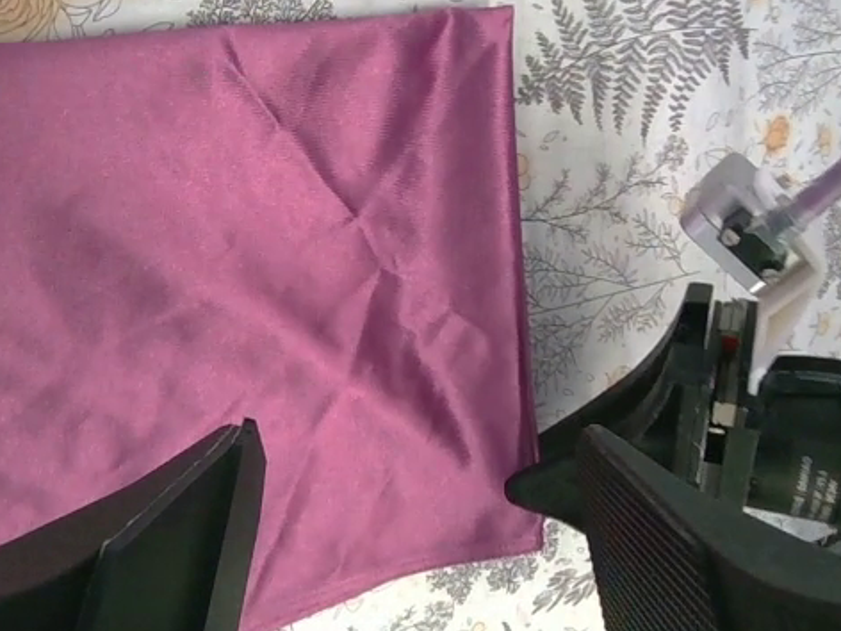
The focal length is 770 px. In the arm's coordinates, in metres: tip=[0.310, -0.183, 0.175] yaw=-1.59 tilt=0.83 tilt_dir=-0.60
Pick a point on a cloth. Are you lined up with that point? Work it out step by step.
Cloth: at (184, 229)
Where the gripper would land, going straight down: (193, 308)
Gap right in the image ≈ -0.002 m
Gap up in the image ≈ 0.030 m
Image right, in the arm's axes = (cos(yaw), sin(yaw)) = (cos(-1.59), sin(-1.59)) = (-0.019, -1.000)
Image up, in the arm's axes = (-sin(yaw), cos(yaw)) = (1.000, -0.019)
Move = gap right · image right + gap up · image up = -0.002 · (-0.019, -1.000) + 0.030 · (1.000, -0.019) = (0.030, 0.001) m
New position = tip + move = (0.310, -0.183) + (0.030, 0.001) = (0.340, -0.182) m
Length of the move = √(0.030² + 0.001²) = 0.030 m
Lined up (within 0.02 m)? 0.030 ≥ 0.02, so no
